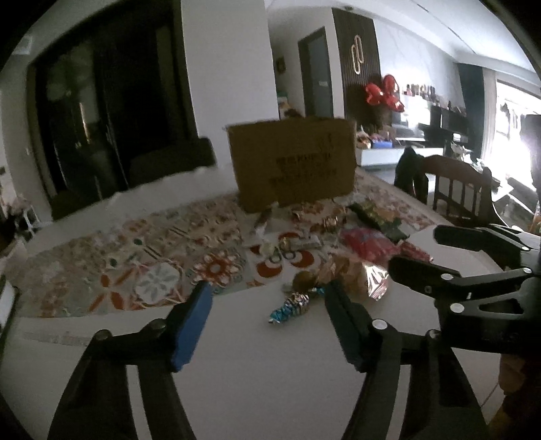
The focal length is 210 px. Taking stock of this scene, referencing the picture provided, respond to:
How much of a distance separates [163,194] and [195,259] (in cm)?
35.8

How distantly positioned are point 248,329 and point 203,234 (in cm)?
20.2

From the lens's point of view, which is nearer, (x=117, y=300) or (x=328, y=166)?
(x=117, y=300)

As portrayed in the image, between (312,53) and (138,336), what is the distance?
145.43 inches

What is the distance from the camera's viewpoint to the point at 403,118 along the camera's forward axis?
7.395 feet

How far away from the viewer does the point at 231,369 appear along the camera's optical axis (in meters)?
0.158

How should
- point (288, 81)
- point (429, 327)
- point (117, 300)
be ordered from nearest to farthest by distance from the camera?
point (429, 327), point (117, 300), point (288, 81)

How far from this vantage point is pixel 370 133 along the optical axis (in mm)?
2210

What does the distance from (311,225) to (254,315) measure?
0.583 feet

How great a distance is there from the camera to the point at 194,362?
16.4 centimetres

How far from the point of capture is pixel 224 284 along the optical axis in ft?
0.816

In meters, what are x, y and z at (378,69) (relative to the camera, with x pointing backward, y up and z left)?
(-1.847, 2.143, -1.472)

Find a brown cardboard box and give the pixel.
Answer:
[292,162]

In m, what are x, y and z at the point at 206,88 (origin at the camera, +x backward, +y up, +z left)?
(-1.121, 0.957, 0.417)

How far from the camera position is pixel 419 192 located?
0.489m

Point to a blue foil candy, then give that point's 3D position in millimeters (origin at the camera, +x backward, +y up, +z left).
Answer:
[289, 306], at (-197, -76, -21)

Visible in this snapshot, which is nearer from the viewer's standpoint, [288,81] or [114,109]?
[114,109]

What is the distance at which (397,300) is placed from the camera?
0.193 m

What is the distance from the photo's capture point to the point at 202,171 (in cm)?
67.1
